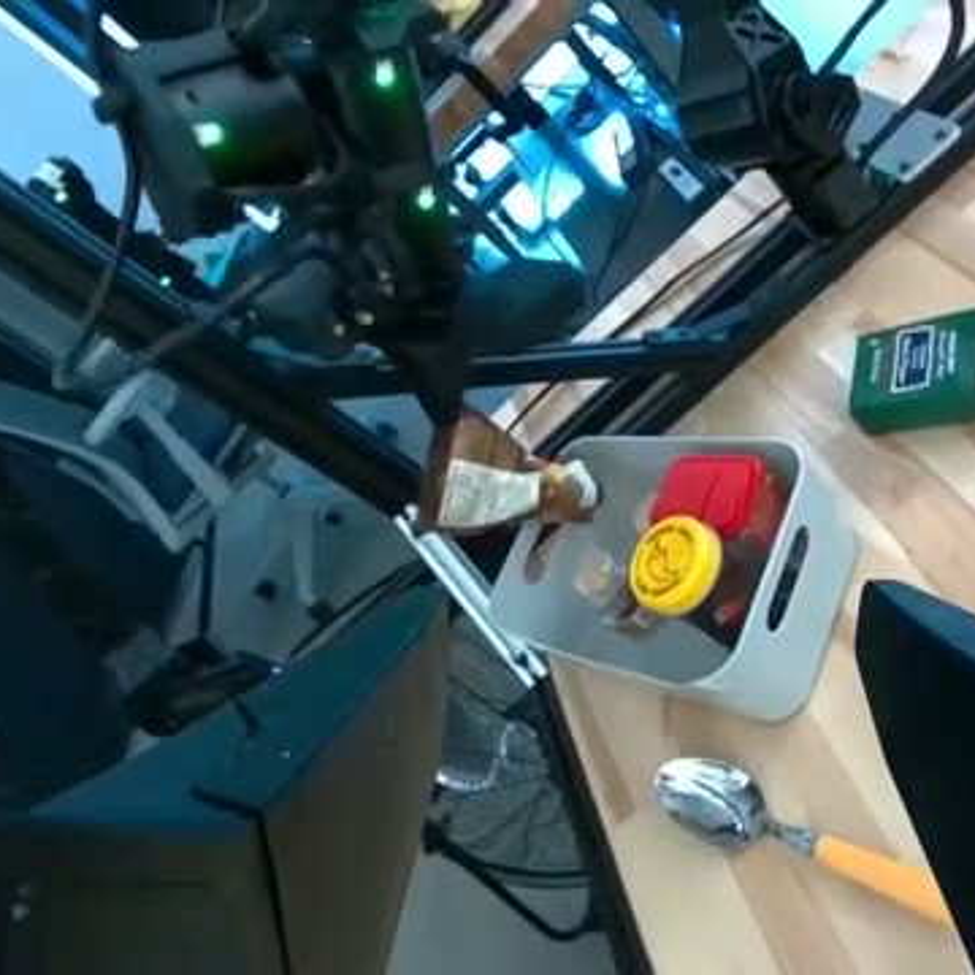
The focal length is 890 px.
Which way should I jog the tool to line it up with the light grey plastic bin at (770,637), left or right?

right

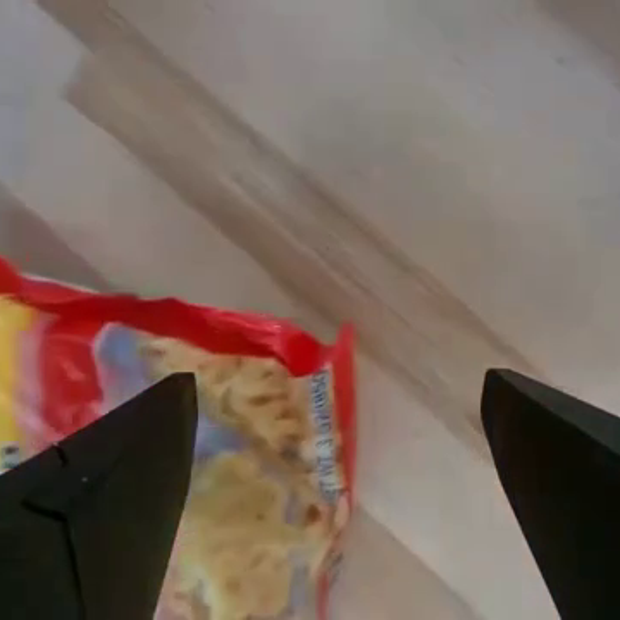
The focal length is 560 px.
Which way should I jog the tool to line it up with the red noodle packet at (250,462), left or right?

left

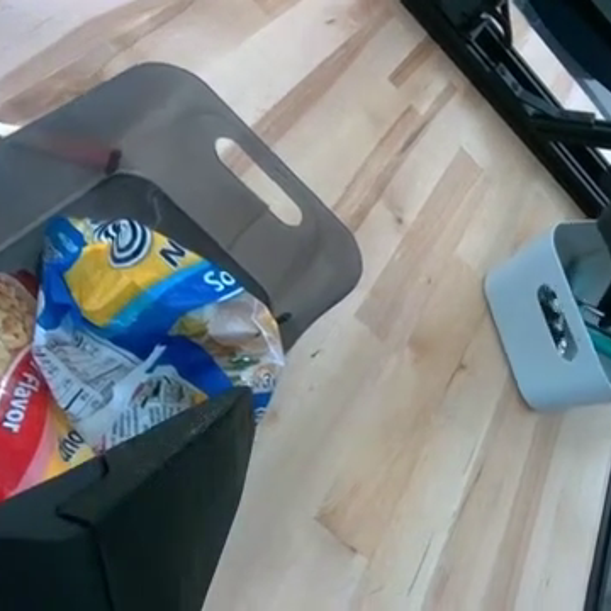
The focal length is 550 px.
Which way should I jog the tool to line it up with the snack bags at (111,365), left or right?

left

